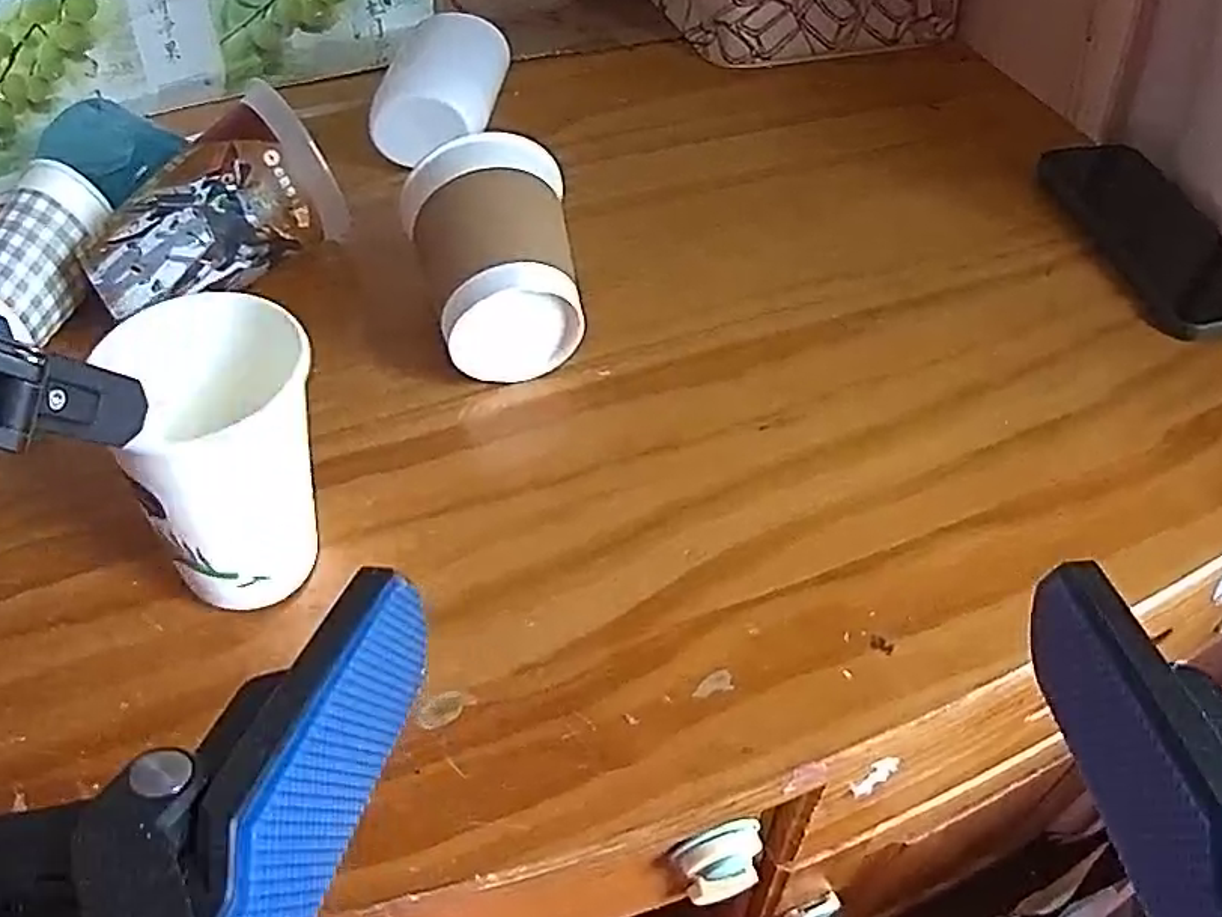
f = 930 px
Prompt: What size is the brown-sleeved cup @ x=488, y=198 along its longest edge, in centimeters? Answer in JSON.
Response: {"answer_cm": 10.2}

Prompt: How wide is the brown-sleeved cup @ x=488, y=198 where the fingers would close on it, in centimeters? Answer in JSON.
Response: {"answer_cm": 5.8}

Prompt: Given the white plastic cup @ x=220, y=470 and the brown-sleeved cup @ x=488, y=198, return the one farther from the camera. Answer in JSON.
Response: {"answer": "brown-sleeved cup"}

